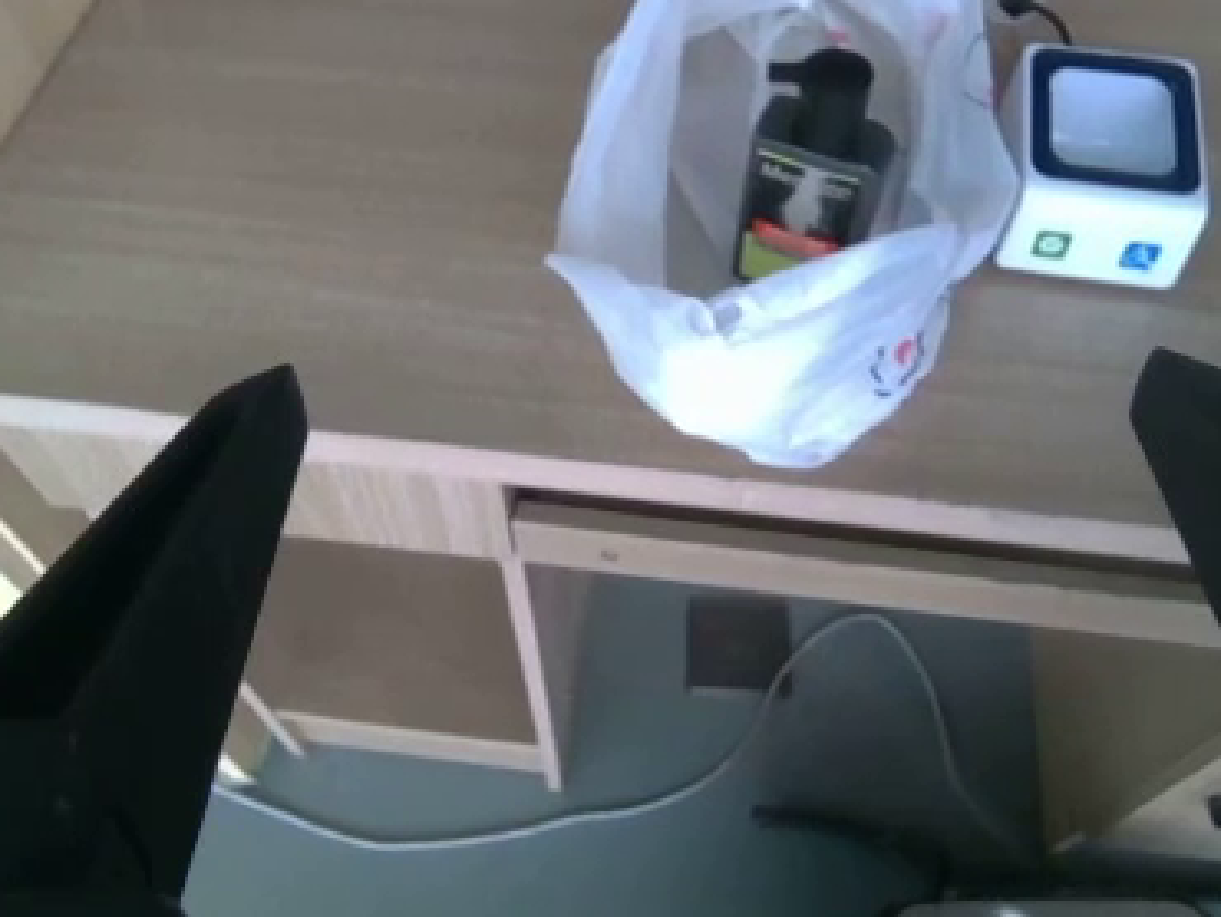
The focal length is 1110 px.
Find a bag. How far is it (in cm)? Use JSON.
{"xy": [750, 354], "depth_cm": 43.3}
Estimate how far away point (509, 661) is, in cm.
110.0
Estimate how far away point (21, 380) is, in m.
0.538
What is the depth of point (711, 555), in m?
0.619
